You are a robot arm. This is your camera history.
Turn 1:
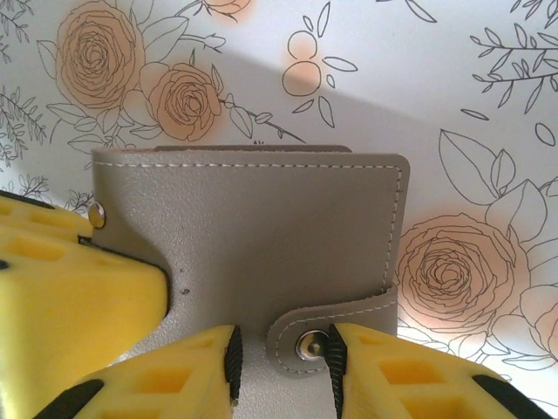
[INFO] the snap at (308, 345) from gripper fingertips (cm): 0.6
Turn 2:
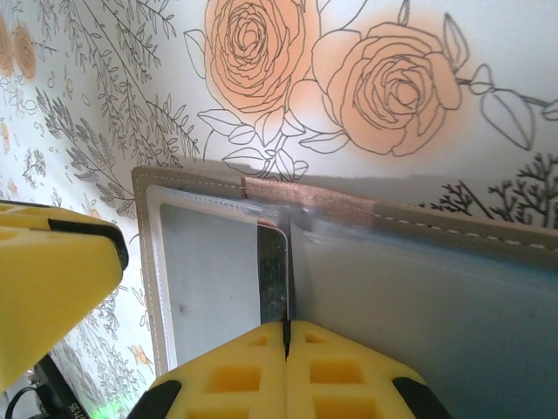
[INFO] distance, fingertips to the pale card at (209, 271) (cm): 3.6
